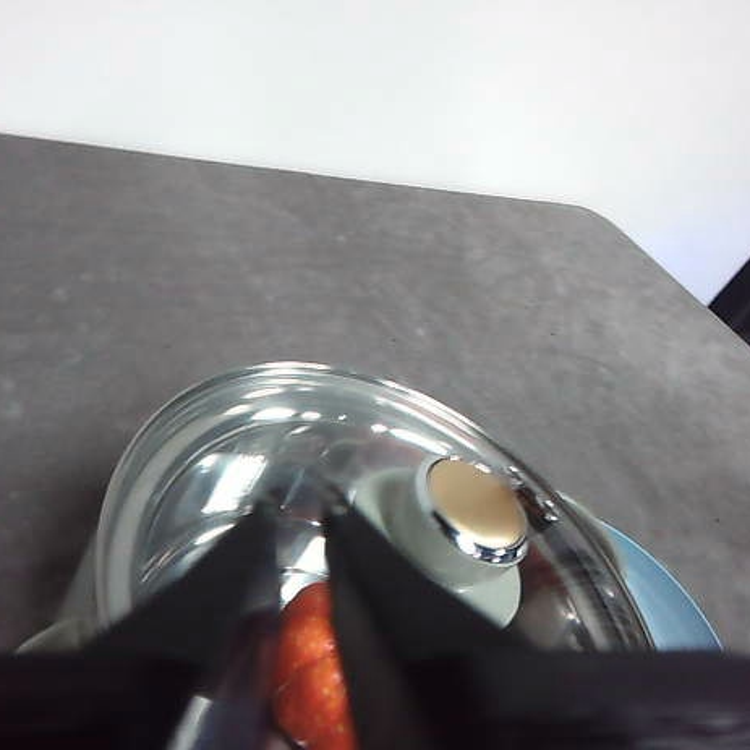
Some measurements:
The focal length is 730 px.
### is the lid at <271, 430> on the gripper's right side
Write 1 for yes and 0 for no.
0

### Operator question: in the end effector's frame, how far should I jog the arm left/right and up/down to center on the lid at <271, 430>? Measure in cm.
Left: 1.5 centimetres; down: 8.0 centimetres

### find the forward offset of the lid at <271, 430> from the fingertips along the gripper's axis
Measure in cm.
Approx. 19.9 centimetres

